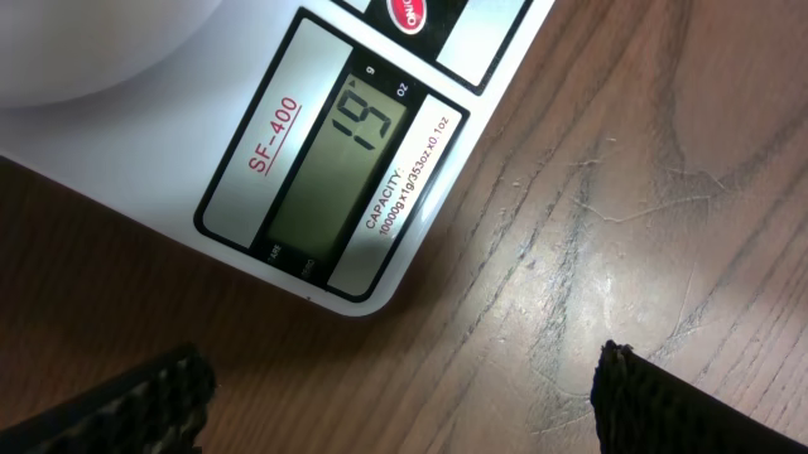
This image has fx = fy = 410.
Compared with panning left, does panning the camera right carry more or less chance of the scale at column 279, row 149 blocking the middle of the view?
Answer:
less
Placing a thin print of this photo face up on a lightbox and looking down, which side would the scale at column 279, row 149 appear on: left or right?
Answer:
left
